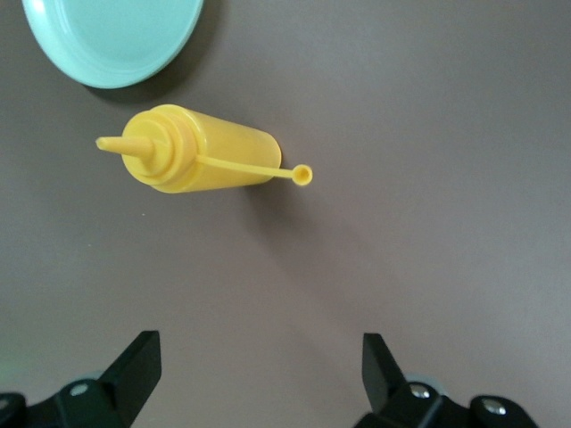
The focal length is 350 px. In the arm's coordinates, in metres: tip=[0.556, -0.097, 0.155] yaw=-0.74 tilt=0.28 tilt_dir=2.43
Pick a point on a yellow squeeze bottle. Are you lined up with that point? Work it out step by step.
Yellow squeeze bottle: pixel (177, 149)
Where the gripper would land: (321, 260)
Offset right in the picture ≈ -0.046 m
Offset up in the picture ≈ 0.092 m
Picture right, in the arm's axes = (cos(yaw), sin(yaw)) = (cos(-0.74), sin(-0.74)) = (0.738, -0.674)
Picture up, in the arm's axes = (-sin(yaw), cos(yaw)) = (0.674, 0.738)
Move = offset right × picture right + offset up × picture up = -0.046 × (0.738, -0.674) + 0.092 × (0.674, 0.738) = (0.028, 0.099) m
Goal = tip + move = (0.556, -0.097) + (0.028, 0.099) = (0.584, 0.002) m
Distance to move = √(0.028² + 0.099²) = 0.103 m
Lined up (within 0.02 m)? 0.103 ≥ 0.02, so no
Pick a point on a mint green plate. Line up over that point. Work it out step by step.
Mint green plate: pixel (108, 44)
Where the gripper would land: (321, 260)
Offset right in the picture ≈ -0.209 m
Offset up in the picture ≈ 0.208 m
Picture right, in the arm's axes = (cos(yaw), sin(yaw)) = (cos(-0.74), sin(-0.74)) = (0.738, -0.674)
Picture up, in the arm's axes = (-sin(yaw), cos(yaw)) = (0.674, 0.738)
Move = offset right × picture right + offset up × picture up = -0.209 × (0.738, -0.674) + 0.208 × (0.674, 0.738) = (-0.014, 0.294) m
Goal = tip + move = (0.556, -0.097) + (-0.014, 0.294) = (0.542, 0.197) m
Distance to move = √((-0.014)² + 0.294²) = 0.294 m
Lined up before moving (within 0.02 m)? 0.294 ≥ 0.02, so no
